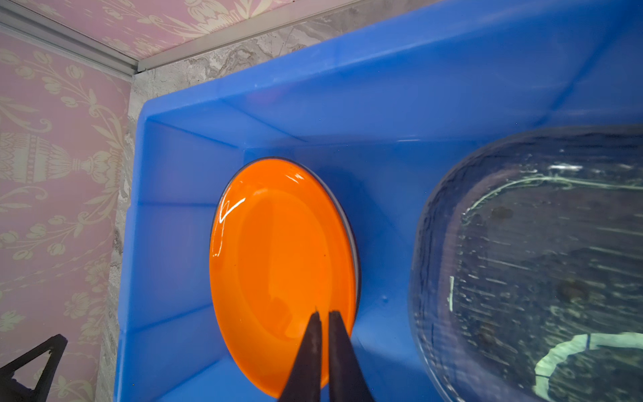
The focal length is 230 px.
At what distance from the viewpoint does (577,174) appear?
0.335ft

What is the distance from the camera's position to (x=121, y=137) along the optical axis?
50.0 centimetres

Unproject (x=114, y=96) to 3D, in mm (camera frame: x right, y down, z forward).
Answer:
(-446, -199, 483)

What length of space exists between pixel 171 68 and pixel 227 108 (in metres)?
0.32

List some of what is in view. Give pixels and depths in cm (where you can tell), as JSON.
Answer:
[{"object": "orange plate", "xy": [281, 271], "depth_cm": 18.6}, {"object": "smoky glass plate", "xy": [532, 265]}]

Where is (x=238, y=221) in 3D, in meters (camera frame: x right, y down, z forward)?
(-0.073, 0.021, 0.196)

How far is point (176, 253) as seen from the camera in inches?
7.88

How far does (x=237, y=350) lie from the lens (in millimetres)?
178

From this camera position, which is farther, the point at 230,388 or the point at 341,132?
the point at 230,388

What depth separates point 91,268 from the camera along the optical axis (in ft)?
1.60

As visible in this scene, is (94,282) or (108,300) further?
(94,282)

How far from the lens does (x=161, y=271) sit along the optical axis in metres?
0.19

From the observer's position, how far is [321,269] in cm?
16.6

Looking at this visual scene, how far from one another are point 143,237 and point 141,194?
0.03m

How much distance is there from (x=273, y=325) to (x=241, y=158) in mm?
158

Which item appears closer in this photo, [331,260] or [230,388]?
[331,260]

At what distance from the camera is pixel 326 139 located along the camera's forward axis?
17.7 centimetres

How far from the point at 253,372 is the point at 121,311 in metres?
0.12
